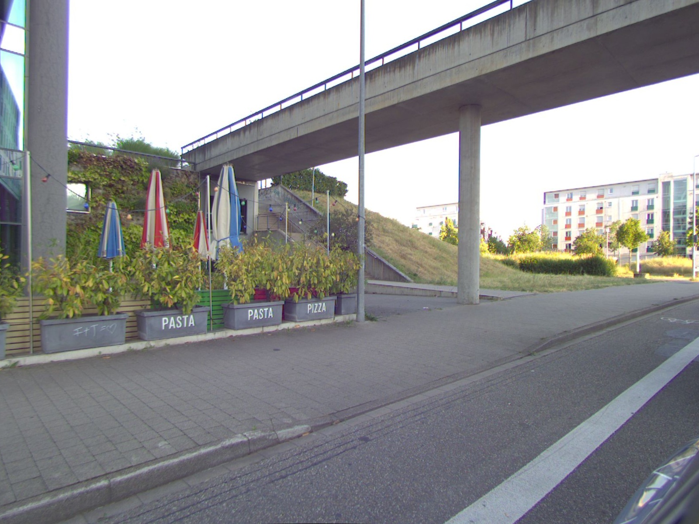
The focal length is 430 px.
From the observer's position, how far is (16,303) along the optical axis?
5146mm

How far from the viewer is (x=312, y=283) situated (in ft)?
27.8

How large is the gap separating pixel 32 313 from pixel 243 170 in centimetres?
1659

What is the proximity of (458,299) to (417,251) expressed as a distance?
11932 millimetres

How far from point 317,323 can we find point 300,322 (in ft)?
1.20

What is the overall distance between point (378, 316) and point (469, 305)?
138 inches

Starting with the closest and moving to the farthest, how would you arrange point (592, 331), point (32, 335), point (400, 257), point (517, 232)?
1. point (32, 335)
2. point (592, 331)
3. point (400, 257)
4. point (517, 232)

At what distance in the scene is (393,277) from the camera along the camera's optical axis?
2084 centimetres

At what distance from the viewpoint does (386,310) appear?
1047cm

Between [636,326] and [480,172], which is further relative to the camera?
[480,172]

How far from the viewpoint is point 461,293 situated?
1272 cm

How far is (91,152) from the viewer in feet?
68.0

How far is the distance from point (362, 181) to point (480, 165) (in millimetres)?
5188

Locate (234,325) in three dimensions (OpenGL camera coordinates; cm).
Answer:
(-195, -103, -721)

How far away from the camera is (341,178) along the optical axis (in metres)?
31.5

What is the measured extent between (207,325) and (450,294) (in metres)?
9.71

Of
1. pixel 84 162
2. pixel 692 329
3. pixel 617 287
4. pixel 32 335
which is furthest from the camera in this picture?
pixel 617 287

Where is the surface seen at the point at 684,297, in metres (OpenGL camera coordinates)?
(11.01, -1.13, -15.16)

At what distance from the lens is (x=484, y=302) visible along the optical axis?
12649mm

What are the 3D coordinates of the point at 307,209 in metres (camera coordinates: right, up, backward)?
(-2.50, 2.95, -25.35)

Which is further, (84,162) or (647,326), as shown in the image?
(84,162)

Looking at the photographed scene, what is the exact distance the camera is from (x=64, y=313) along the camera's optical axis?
17.5ft

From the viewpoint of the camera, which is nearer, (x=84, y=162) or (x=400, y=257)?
(x=84, y=162)
